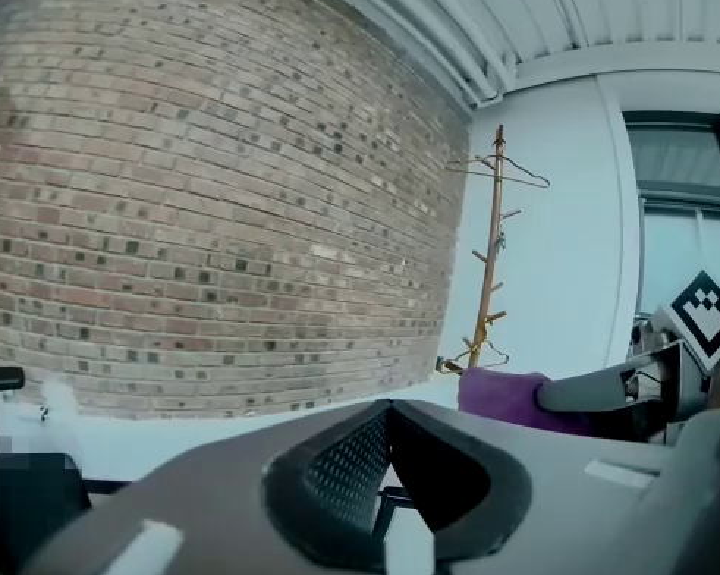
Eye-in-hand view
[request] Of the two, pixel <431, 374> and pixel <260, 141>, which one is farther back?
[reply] Pixel <431, 374>
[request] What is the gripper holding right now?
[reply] The gripper doesn't appear to be holding anything.
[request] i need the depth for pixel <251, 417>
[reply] 32.1 inches
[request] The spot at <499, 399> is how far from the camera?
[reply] 6.6 inches
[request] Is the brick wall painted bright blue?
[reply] No, it's brownish-tan brick.
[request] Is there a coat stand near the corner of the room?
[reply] Yes, a wooden one stands near the corner.
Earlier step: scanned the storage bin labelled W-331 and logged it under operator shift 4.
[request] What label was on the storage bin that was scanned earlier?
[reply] W-331
